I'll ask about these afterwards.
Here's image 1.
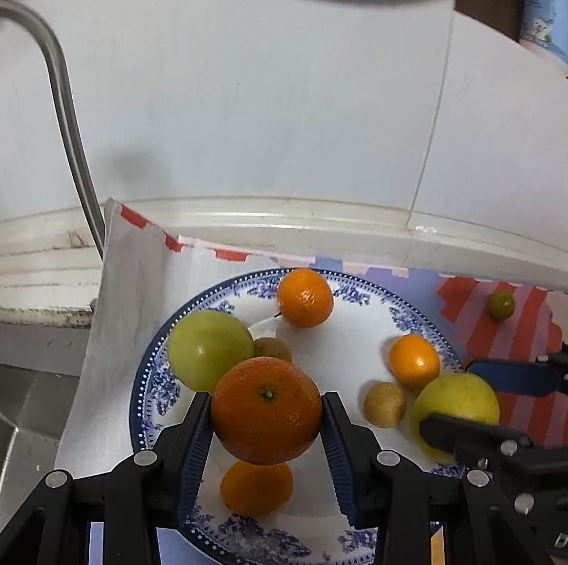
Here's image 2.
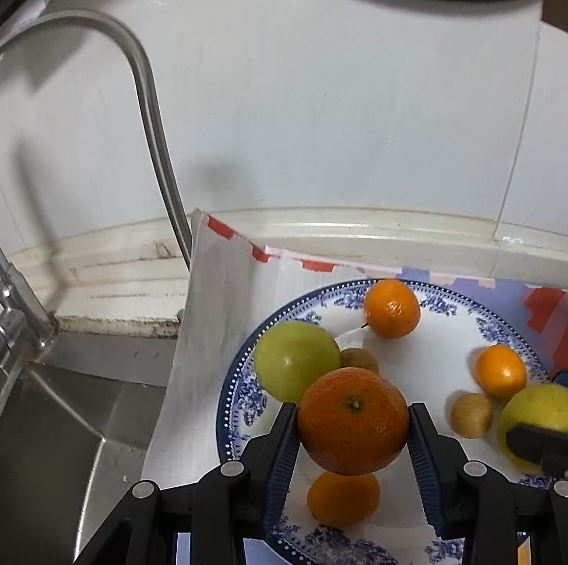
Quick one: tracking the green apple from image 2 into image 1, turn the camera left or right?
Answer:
left
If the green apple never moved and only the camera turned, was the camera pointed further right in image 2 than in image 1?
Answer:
no
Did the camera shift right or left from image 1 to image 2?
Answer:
left
